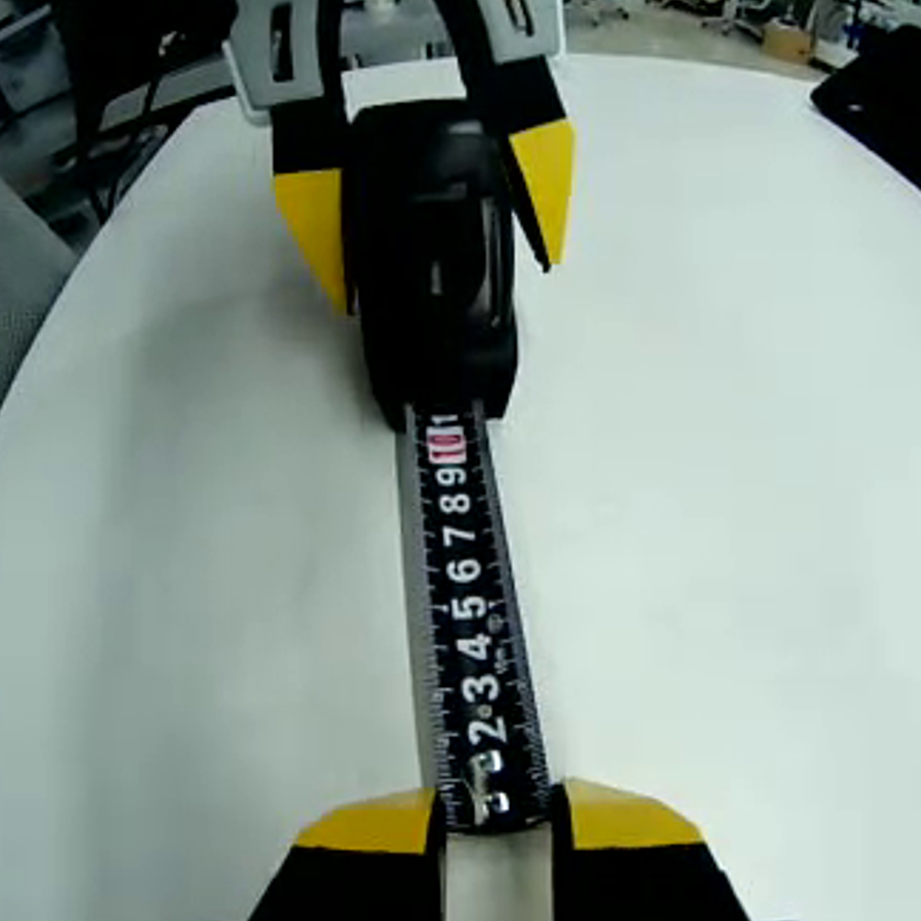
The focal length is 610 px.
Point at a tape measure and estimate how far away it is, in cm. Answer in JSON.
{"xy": [478, 712], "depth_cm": 12.7}
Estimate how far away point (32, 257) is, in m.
0.250
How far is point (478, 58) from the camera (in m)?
0.141
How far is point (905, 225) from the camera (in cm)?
27.5
